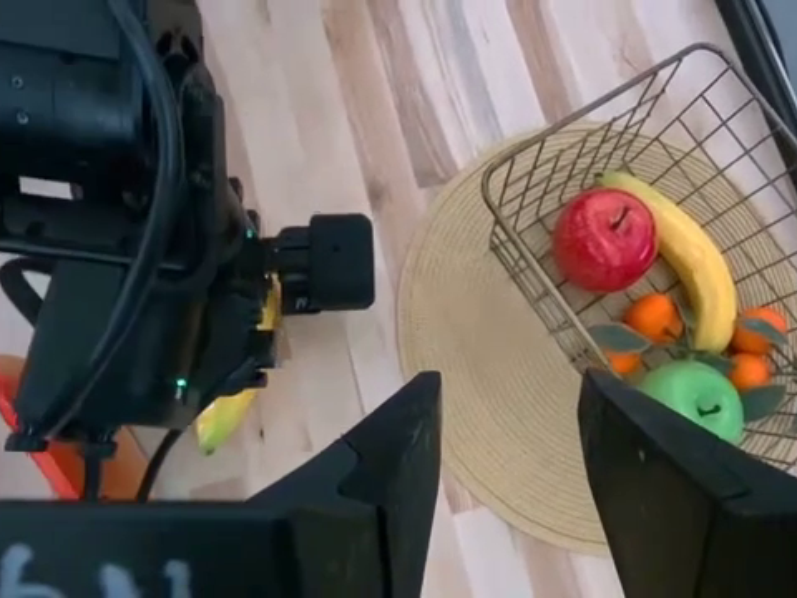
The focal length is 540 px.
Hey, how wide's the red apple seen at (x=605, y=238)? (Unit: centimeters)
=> About 7.9 cm.
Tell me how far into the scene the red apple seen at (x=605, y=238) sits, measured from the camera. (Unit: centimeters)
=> About 40.0 cm from the camera.
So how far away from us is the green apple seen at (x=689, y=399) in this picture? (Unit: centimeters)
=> Roughly 38.6 cm from the viewpoint.
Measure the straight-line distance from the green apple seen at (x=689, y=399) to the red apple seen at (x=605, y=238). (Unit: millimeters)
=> They're about 132 mm apart.
